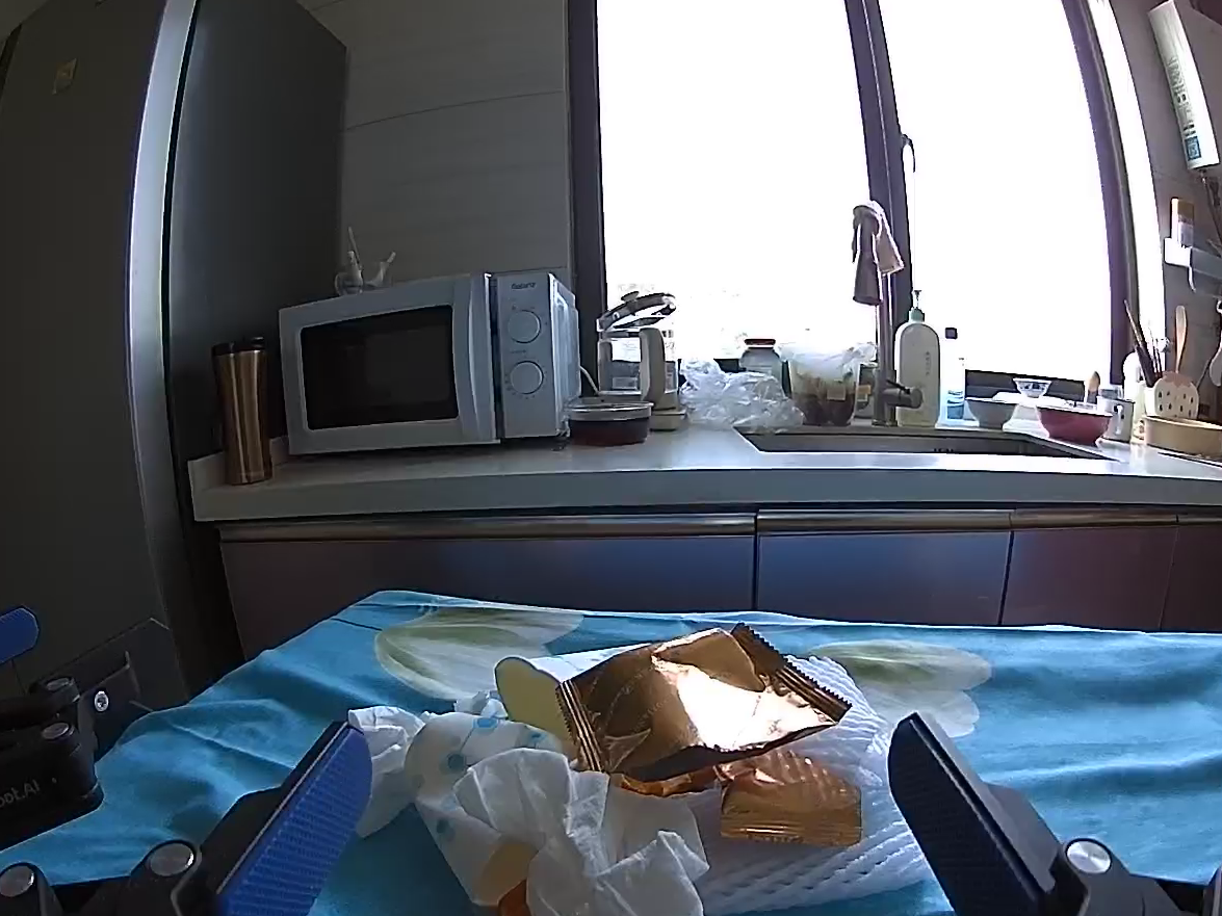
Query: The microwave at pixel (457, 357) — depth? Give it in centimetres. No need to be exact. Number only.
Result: 83
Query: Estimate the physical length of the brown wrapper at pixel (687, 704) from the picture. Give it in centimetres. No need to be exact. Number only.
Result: 10
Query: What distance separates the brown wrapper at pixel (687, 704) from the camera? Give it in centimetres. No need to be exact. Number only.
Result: 25
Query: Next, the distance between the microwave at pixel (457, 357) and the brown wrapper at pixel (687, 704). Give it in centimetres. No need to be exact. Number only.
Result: 72
